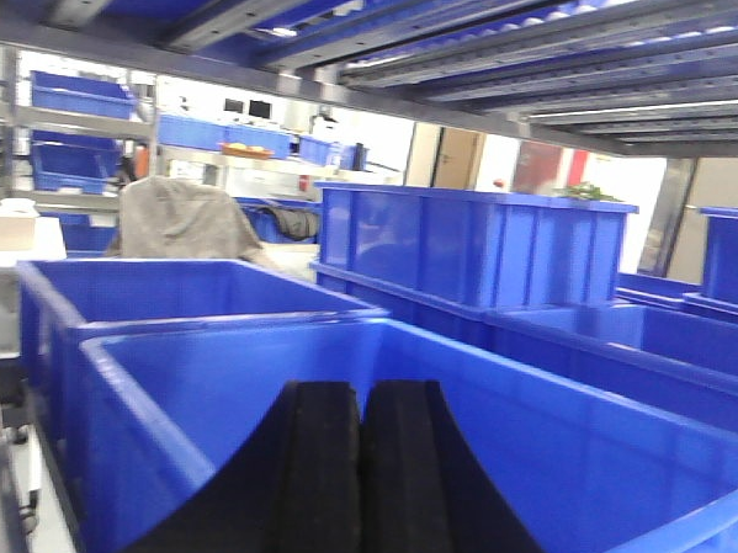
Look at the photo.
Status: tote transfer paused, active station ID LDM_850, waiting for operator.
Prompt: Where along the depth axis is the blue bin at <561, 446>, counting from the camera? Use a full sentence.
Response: From the lens, the blue bin at <561, 446> is about 47.0 cm away.

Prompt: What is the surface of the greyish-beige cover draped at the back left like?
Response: Wrinkled and folded

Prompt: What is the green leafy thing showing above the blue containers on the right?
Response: Plant

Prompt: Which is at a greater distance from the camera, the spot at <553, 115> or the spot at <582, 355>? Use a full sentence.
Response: Depth comparison of the spot at <553, 115> and the spot at <582, 355>: the farther is the spot at <553, 115>.

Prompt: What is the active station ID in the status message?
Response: The active station ID is LDM_850.

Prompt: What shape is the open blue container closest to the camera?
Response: A rectangular open-topped box

